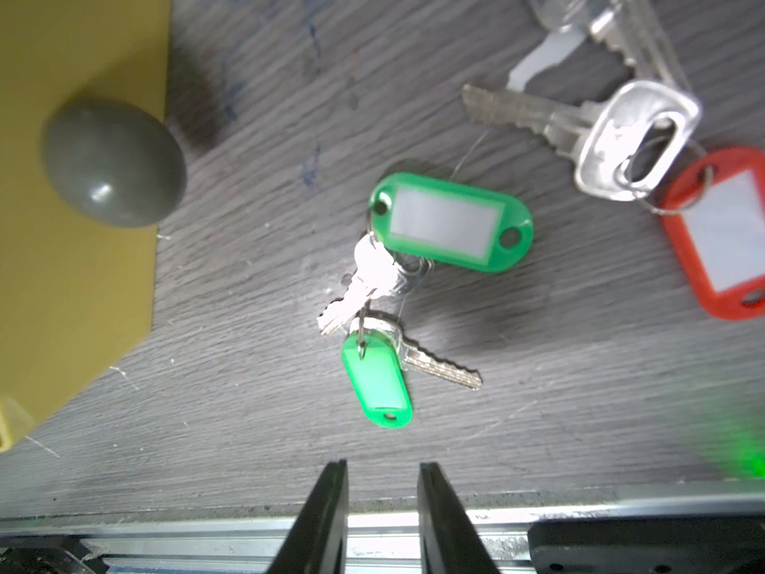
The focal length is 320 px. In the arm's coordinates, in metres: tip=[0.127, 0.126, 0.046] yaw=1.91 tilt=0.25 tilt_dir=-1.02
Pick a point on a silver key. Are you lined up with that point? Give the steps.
Silver key: pixel (413, 357)
Spot straight below the gripper: (417, 377)
Offset right in the picture ≈ -0.002 m
Offset up in the picture ≈ 0.010 m
Picture right, in the arm's axes = (cos(yaw), sin(yaw)) = (cos(1.91), sin(1.91)) = (-0.333, 0.943)
Picture up, in the arm's axes = (-sin(yaw), cos(yaw)) = (-0.943, -0.333)
Move = offset right * picture right + offset up * picture up = -0.002 * (-0.333, 0.943) + 0.010 * (-0.943, -0.333) = (-0.009, -0.005) m
New position = tip + move = (0.127, 0.126) + (-0.009, -0.005) = (0.118, 0.121) m
Length of the move = sqrt((-0.009)^2 + (-0.005)^2) = 0.010 m
Lined up (within 0.02 m)? 0.010 < 0.02, so yes
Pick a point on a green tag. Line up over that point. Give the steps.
Green tag: pixel (439, 220)
Spot straight below the gripper: (417, 377)
Offset right in the picture ≈ 0.005 m
Offset up in the picture ≈ 0.061 m
Picture right, in the arm's axes = (cos(yaw), sin(yaw)) = (cos(1.91), sin(1.91)) = (-0.333, 0.943)
Picture up, in the arm's axes = (-sin(yaw), cos(yaw)) = (-0.943, -0.333)
Move = offset right * picture right + offset up * picture up = 0.005 * (-0.333, 0.943) + 0.061 * (-0.943, -0.333) = (-0.059, -0.016) m
New position = tip + move = (0.127, 0.126) + (-0.059, -0.016) = (0.068, 0.110) m
Length of the move = sqrt((-0.059)^2 + (-0.016)^2) = 0.061 m
Lined up already (within 0.02 m)? 0.061 >= 0.02, so no
